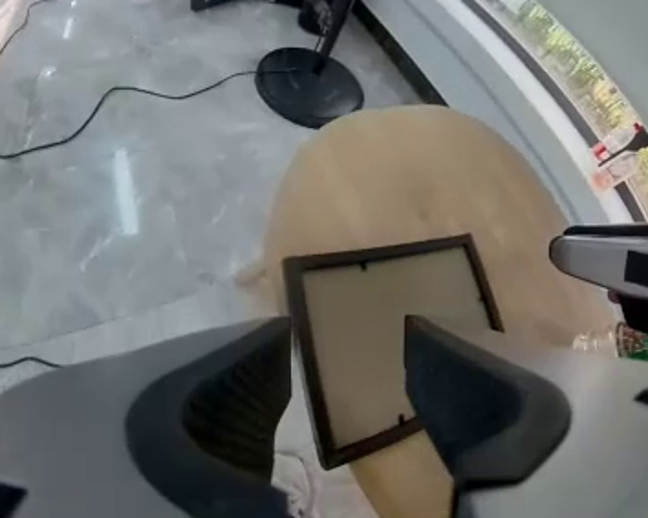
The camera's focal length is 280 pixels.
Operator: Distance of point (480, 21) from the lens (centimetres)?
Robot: 88.1 cm.
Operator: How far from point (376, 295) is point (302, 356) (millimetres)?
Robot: 78 mm.
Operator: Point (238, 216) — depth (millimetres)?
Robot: 745 mm.
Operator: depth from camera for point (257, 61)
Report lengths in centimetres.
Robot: 88.5 cm.
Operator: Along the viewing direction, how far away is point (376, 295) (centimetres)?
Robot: 23.9 cm.
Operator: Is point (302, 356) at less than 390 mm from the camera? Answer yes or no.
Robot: Yes.
